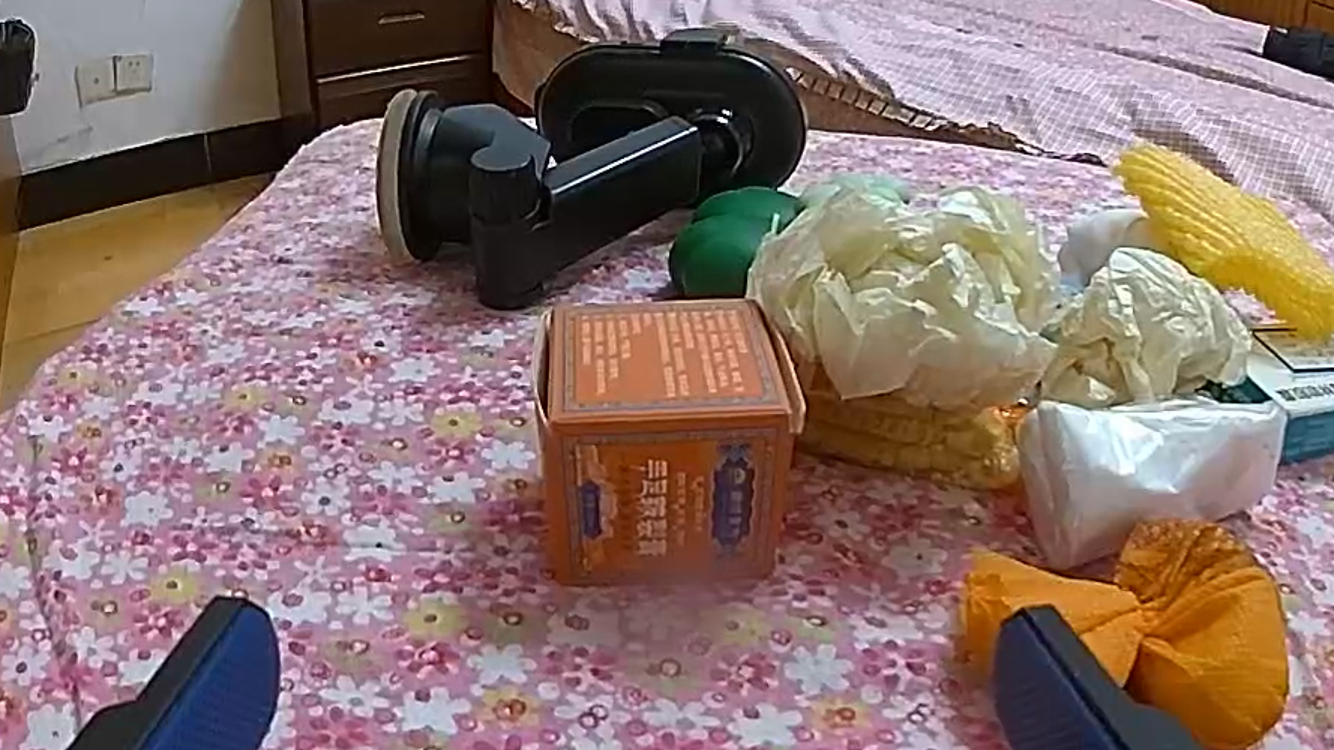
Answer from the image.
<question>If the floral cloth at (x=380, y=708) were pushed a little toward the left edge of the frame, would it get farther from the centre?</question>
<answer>Yes</answer>
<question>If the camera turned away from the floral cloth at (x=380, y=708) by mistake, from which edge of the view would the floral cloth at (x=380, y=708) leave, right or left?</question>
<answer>Left</answer>
